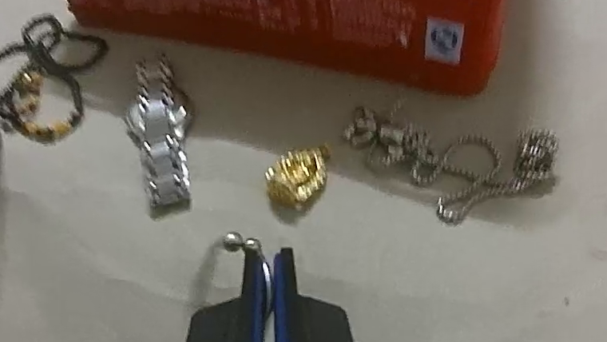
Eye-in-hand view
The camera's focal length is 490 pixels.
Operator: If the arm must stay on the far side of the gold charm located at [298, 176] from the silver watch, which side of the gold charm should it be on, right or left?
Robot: right
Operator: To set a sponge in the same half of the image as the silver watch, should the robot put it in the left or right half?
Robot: left
